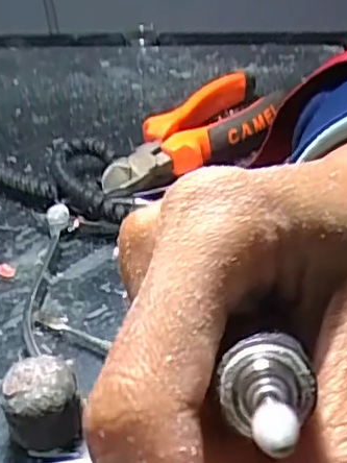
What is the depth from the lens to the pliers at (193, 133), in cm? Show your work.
Opposite edges: (100, 182), (285, 90)
Real span parallel to the image plane ≈ 13.5 cm
Span in pixels = √((285 - 100)² + (182 - 90)²) = 207 px
Focal length ≈ 630 px
Distance = focal length × real span / span in pixels = 630 × 13.5 / 207 = 41.1 cm
